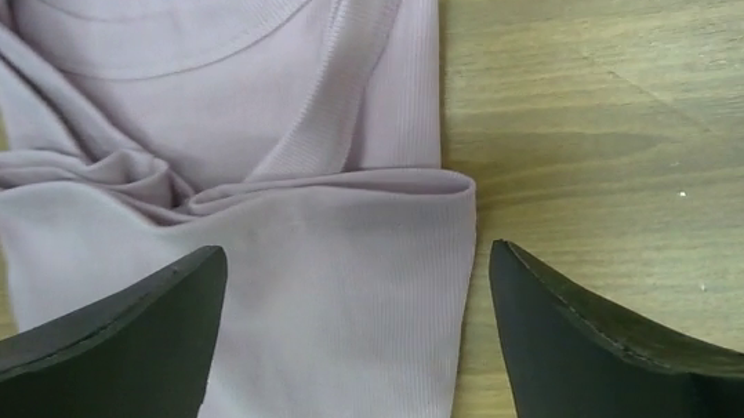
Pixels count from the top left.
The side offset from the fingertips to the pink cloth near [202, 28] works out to 2.5 in to the left.
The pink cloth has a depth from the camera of 8.6 in.
